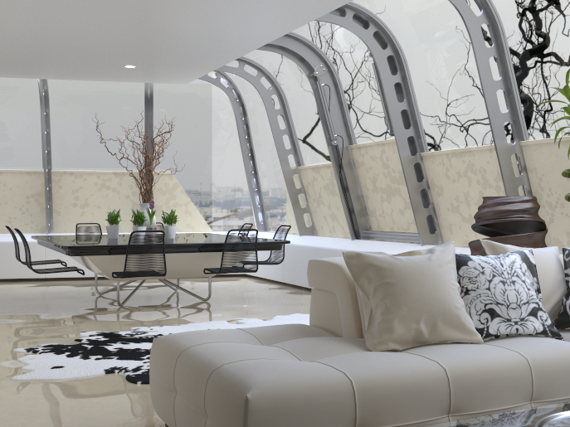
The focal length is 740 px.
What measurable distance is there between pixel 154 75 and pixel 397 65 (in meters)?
3.63

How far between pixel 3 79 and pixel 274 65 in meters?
4.15

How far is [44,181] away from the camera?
38.6 feet

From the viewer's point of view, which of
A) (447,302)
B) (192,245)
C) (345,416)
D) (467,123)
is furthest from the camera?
(192,245)

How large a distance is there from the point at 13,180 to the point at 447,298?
9605 mm

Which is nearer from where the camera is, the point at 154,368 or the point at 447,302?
the point at 447,302

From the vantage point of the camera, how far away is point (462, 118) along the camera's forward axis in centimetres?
721

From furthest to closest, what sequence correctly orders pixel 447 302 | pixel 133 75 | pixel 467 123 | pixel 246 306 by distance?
1. pixel 133 75
2. pixel 246 306
3. pixel 467 123
4. pixel 447 302

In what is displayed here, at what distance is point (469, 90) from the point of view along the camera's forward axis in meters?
7.01

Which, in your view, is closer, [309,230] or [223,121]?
[309,230]

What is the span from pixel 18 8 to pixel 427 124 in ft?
13.5

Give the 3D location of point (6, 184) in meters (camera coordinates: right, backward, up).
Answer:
(-4.32, -11.67, 0.45)

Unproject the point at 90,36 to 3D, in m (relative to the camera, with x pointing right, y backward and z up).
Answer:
(-2.00, -7.69, 1.82)

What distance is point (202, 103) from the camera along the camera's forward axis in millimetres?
11875

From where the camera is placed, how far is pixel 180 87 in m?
11.6

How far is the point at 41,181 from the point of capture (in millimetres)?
11753

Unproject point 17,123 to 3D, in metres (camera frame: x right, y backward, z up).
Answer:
(-4.09, -11.51, 1.38)

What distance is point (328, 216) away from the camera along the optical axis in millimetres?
10309

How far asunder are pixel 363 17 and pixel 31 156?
20.9ft

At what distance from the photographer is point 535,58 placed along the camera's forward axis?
6.13 m

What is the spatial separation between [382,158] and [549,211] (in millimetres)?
2583

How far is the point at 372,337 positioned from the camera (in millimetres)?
3471

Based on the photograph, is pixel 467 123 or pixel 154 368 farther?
pixel 467 123
